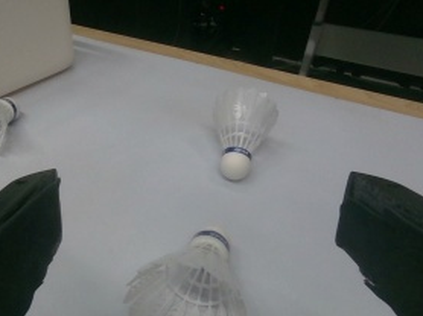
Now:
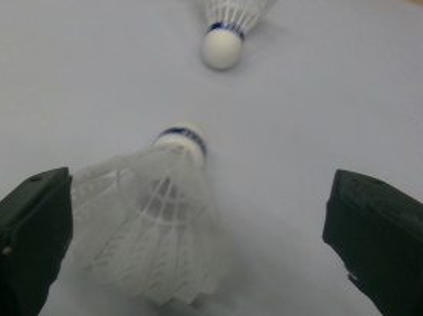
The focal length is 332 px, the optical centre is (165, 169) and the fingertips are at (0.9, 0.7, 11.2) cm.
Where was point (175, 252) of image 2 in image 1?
out of view
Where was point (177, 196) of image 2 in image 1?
[210, 282]
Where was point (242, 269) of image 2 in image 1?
out of view
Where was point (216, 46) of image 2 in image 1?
[231, 164]
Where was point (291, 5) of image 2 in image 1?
[287, 122]
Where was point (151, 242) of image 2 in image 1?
out of view
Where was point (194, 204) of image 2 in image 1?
[223, 287]
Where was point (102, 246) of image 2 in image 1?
out of view
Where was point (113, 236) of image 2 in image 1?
[165, 315]
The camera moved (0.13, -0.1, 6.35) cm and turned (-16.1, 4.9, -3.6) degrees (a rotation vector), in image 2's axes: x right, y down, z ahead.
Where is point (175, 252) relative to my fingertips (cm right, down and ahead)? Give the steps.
Same point in image 1: out of view, so can't triangulate
Estimated depth ≈ 14.9 cm
Right of the camera = (x − centre x) × depth ÷ focal length = (175 − 165) × 14.9 ÷ 332 = 0.4 cm
Down from the camera = (y − centre y) × depth ÷ focal length = (252 − 169) × 14.9 ÷ 332 = 3.7 cm
From the fingertips = (right, down, depth) − fingertips = (0.4, 3.7, 14.9) − (0.9, 0.7, 11.2) = (-0.5, 3.0, 3.7) cm
Between the fingers? no
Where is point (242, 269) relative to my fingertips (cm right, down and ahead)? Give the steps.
Same point in image 1: out of view, so can't triangulate
Estimated depth ≈ 15.6 cm
Right of the camera = (x − centre x) × depth ÷ focal length = (242 − 165) × 15.6 ÷ 332 = 3.6 cm
Down from the camera = (y − centre y) × depth ÷ focal length = (269 − 169) × 15.6 ÷ 332 = 4.7 cm
From the fingertips = (right, down, depth) − fingertips = (3.6, 4.7, 15.6) − (0.9, 0.7, 11.2) = (2.7, 4.0, 4.4) cm
Between the fingers? no
